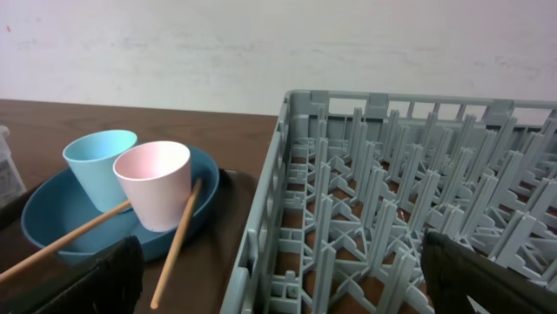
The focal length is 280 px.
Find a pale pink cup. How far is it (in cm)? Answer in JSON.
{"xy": [151, 167], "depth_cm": 32.8}
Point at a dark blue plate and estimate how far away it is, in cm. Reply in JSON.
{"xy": [58, 209], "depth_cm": 32.1}
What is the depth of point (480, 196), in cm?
28.8
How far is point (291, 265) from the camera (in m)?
0.282
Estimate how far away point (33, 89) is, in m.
0.684
